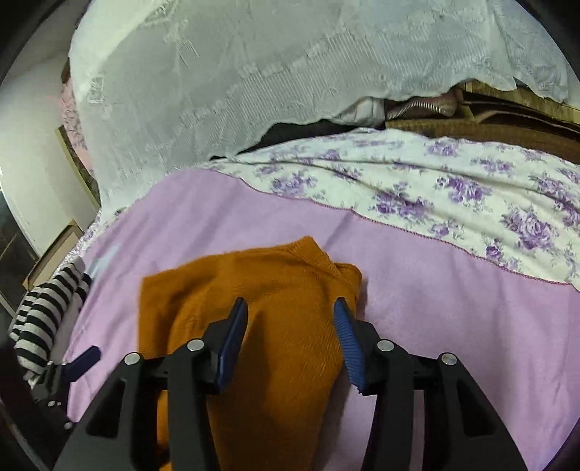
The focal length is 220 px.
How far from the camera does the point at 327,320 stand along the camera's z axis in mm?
124

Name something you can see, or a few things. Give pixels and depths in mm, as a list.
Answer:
- purple floral sheet (453, 203): 184 mm

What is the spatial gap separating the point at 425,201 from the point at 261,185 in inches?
9.79

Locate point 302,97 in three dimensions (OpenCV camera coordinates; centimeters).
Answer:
(2.2, -33.3, 41.6)

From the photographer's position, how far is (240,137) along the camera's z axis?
0.53 meters

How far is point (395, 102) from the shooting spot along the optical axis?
1.143 feet

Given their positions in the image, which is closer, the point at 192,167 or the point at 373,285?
the point at 373,285

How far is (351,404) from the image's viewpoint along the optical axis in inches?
4.13

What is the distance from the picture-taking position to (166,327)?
134 millimetres

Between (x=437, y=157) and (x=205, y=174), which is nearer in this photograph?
(x=437, y=157)

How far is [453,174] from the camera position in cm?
19.9

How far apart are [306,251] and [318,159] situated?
0.719ft

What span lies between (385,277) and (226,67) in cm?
56.0

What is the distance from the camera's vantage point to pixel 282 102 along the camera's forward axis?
436mm

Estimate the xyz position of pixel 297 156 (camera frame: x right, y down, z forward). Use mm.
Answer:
(9, -152, 355)

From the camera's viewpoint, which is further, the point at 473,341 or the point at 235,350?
the point at 473,341

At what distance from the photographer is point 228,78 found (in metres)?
0.41

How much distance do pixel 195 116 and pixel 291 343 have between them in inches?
24.89
